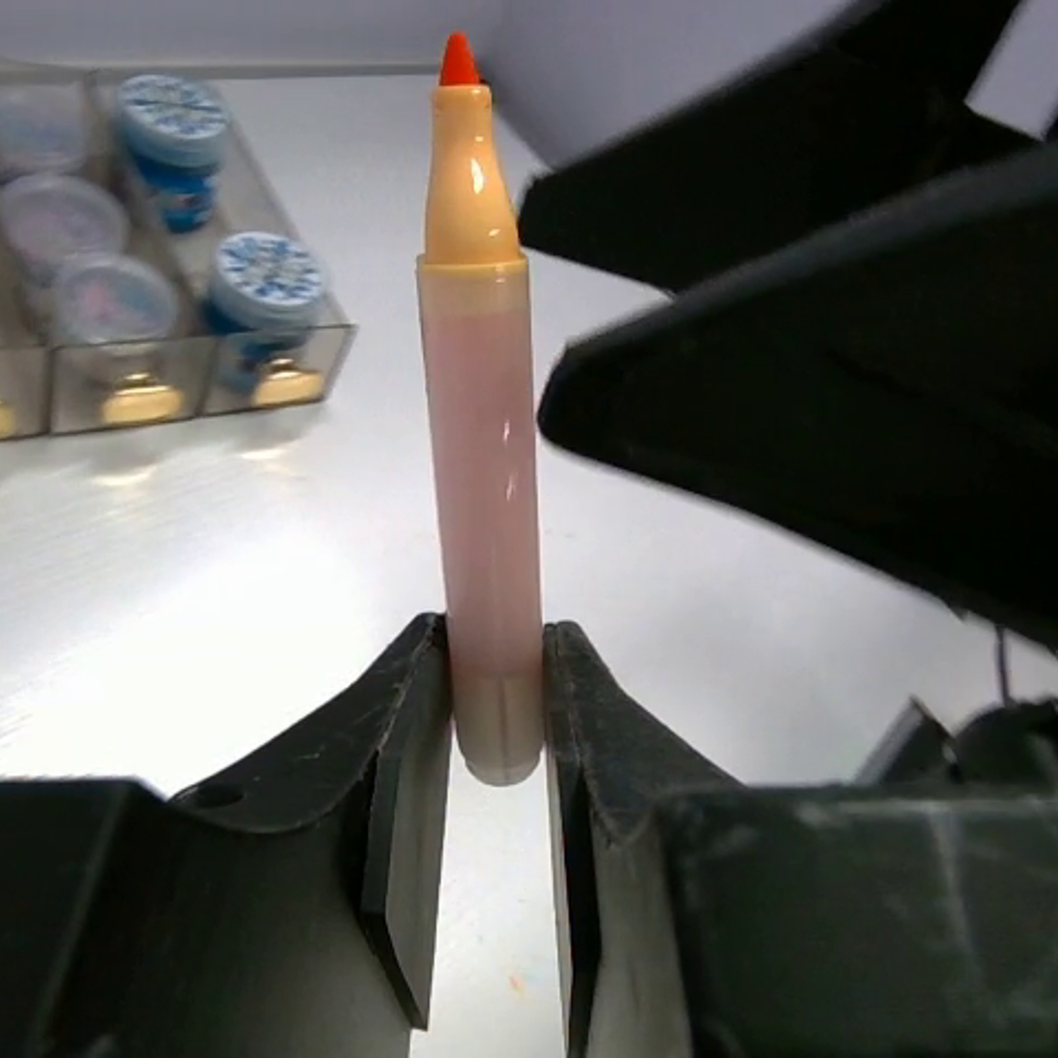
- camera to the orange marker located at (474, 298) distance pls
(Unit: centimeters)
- 10 cm.
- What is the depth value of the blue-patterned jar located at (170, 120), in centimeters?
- 51 cm.
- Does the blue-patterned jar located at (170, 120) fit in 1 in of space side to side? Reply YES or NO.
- NO.
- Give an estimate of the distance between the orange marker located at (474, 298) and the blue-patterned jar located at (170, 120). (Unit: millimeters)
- 506 mm.
